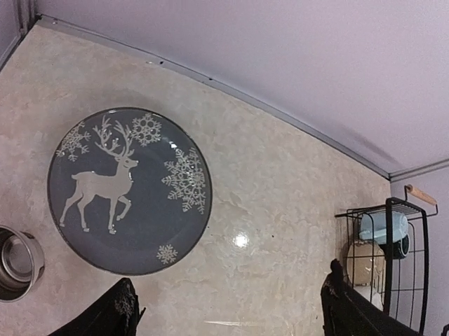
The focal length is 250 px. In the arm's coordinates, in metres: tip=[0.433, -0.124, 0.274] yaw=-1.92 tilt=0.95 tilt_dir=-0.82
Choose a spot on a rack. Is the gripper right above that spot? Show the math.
Rack: pixel (387, 280)
Spot straight below the gripper: (132, 266)
Error right in the picture ≈ 0.421 m
Error up in the picture ≈ -0.062 m
Picture right, in the arm's axes = (cos(yaw), sin(yaw)) = (cos(-1.92), sin(-1.92)) = (-0.342, -0.940)
Picture up, in the arm's axes = (-sin(yaw), cos(yaw)) = (0.940, -0.342)
Move = error right × picture right + error up × picture up = 0.421 × (-0.342, -0.940) + (-0.062) × (0.940, -0.342) = (-0.202, -0.375) m
New position = tip + move = (0.433, -0.124) + (-0.202, -0.375) = (0.231, -0.499) m
Length of the move = √((-0.202)² + (-0.375)²) = 0.426 m
Lined up (within 0.02 m)? 0.426 ≥ 0.02, so no
